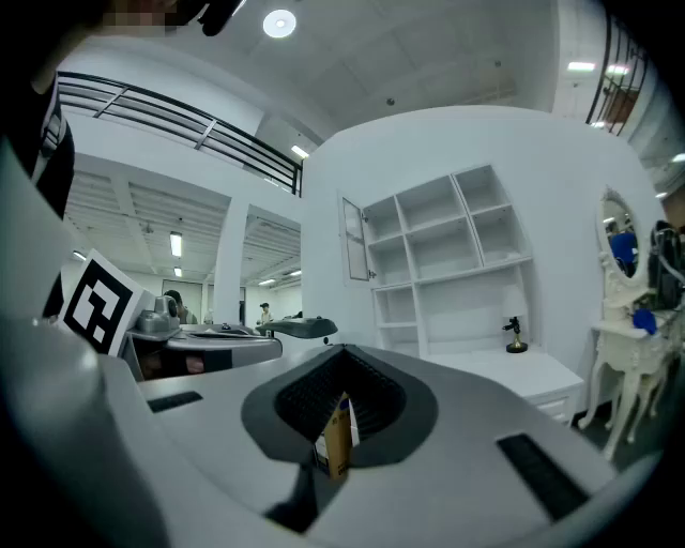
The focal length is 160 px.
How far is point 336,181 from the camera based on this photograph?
6.274 ft

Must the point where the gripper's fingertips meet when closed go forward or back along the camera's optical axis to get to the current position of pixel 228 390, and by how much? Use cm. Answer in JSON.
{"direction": "back", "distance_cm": 6.0}

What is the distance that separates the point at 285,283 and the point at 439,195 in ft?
17.66

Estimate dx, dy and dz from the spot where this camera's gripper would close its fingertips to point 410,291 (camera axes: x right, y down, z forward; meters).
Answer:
(0.498, 0.123, 1.077)

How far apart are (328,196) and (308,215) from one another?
1.297ft

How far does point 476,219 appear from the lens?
80.7 cm

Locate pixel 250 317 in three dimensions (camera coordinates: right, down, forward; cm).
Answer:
(-410.3, 209.9, 623.0)

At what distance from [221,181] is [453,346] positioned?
2.66 meters

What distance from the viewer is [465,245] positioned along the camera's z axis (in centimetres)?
97.5

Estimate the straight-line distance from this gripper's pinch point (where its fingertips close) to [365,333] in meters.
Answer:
1.39

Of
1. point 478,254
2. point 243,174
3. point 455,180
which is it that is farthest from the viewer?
point 243,174

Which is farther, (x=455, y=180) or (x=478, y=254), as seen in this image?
(x=455, y=180)

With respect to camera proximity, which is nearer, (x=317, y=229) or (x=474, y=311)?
(x=474, y=311)

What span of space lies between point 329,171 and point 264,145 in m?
1.36

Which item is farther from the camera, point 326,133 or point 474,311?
point 326,133

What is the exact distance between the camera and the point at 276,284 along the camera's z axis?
579.2 cm

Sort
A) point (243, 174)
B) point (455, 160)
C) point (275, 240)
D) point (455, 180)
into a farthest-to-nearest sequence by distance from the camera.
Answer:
point (275, 240) > point (243, 174) > point (455, 160) > point (455, 180)

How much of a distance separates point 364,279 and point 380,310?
274 millimetres

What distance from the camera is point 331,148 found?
2138mm

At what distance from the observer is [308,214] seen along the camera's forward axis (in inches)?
85.02

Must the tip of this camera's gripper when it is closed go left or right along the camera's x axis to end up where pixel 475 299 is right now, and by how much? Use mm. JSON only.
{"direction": "right", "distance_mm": 877}

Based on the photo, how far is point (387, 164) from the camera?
147.4 centimetres

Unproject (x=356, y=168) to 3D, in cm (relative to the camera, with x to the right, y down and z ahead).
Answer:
(12.5, -118.3, 173.2)

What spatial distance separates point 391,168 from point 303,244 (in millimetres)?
1407

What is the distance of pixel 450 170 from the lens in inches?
43.03

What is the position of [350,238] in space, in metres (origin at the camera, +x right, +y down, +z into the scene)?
(0.027, -0.195, 1.021)

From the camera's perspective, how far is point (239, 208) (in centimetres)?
156.0
